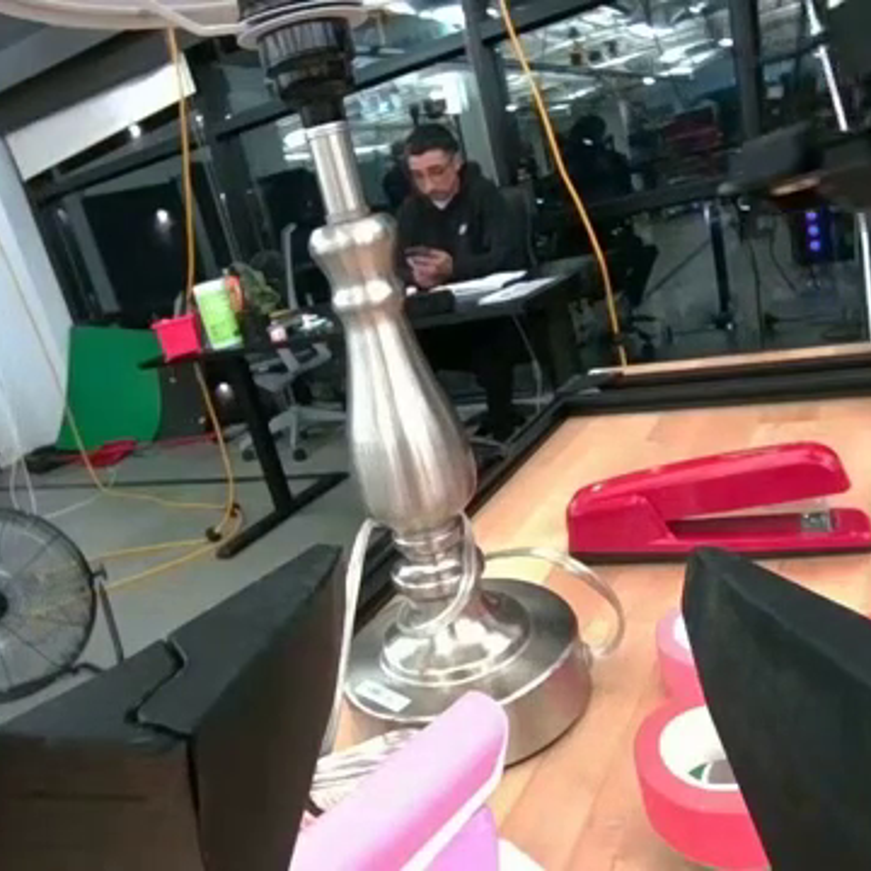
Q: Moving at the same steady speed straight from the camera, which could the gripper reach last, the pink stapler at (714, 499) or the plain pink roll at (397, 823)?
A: the pink stapler
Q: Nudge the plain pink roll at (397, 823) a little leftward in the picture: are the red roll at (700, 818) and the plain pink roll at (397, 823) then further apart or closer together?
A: further apart
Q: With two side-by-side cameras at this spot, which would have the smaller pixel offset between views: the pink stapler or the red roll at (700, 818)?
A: the pink stapler
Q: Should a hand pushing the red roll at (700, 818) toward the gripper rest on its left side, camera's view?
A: no
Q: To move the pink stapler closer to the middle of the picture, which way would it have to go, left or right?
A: left
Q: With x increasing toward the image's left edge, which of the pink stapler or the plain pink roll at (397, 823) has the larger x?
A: the plain pink roll
